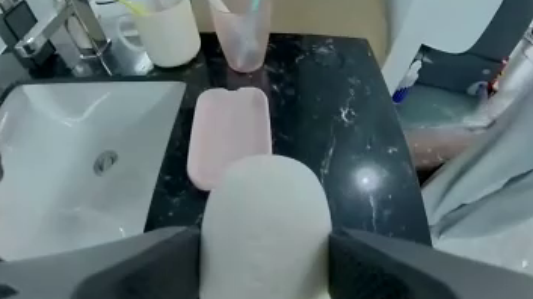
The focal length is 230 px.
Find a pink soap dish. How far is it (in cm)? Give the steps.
Position in the image: (228, 138)
Edge pixels: (191, 138), (271, 138)
Size in pixels = 271 - 191 = 80 px
Real size ≈ 8.9 cm
Distance from the camera = focal length * real size / size in pixels = 230 * 8.9 / 80 = 25.6 cm
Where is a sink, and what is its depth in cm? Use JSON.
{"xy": [74, 172], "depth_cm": 38.9}
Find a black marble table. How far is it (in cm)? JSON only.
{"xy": [354, 127], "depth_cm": 27.2}
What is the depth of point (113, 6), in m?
0.843
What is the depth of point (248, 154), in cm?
24.0
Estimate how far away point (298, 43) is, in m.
0.369
